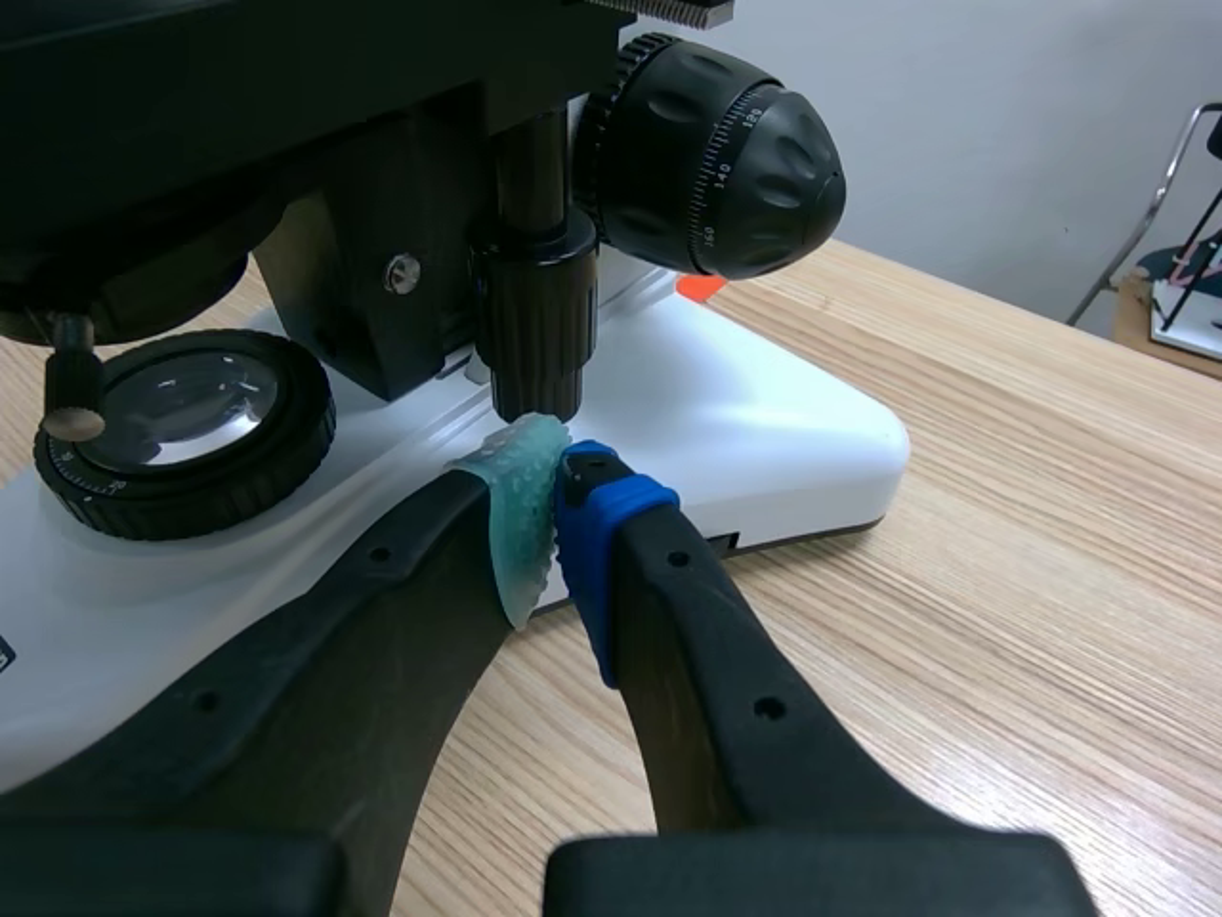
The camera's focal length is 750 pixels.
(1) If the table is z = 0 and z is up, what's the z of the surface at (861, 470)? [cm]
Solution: 3.4 cm
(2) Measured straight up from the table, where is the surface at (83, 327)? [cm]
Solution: 14.0 cm
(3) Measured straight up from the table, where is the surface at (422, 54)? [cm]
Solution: 17.2 cm
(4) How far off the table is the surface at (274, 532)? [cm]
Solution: 6.9 cm
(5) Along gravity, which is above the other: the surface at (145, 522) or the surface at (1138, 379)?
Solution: the surface at (145, 522)
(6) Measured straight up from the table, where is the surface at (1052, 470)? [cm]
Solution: 0.0 cm
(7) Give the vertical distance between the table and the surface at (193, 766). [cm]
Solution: 14.7 cm
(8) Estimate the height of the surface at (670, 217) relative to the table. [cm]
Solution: 12.2 cm
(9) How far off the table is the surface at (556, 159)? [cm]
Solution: 14.6 cm
